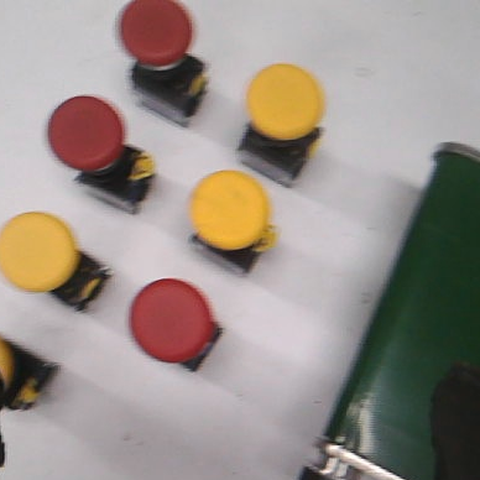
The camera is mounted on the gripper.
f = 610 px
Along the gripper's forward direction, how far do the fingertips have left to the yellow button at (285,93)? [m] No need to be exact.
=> 0.20 m
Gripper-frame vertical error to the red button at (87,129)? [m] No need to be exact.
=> 0.03 m up
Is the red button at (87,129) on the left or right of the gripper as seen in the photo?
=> left
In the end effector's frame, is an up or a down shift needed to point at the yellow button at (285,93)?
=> up
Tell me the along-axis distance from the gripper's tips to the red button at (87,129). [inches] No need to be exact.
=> 8 in
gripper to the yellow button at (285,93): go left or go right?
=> right
